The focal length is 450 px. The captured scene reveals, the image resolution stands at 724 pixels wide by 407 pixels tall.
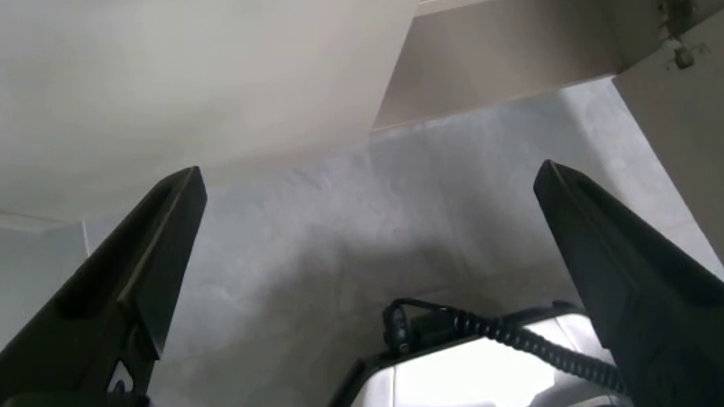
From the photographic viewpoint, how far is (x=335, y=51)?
303 millimetres

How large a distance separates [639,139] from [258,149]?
0.62m

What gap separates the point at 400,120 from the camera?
0.53 meters

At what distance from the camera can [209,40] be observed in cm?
24.2

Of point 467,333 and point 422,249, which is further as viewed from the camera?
point 422,249

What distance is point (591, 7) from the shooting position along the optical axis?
1.930ft

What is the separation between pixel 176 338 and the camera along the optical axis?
62.3cm

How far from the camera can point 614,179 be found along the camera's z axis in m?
0.73

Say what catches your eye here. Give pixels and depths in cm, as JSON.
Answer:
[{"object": "grey floor", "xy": [313, 304], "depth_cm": 65.5}]

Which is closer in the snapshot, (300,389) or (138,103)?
(138,103)

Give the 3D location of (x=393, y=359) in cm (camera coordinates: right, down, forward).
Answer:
(3.2, 16.0, 46.0)

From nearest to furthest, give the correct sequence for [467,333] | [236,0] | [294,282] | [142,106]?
[236,0] → [142,106] → [467,333] → [294,282]

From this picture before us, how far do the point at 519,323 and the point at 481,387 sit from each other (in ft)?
0.26

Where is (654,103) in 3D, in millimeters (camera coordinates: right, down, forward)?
(373, -128, 581)

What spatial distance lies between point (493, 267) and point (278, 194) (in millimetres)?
346

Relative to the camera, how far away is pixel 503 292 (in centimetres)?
69.5

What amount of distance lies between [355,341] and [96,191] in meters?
0.40

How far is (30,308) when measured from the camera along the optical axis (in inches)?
19.42
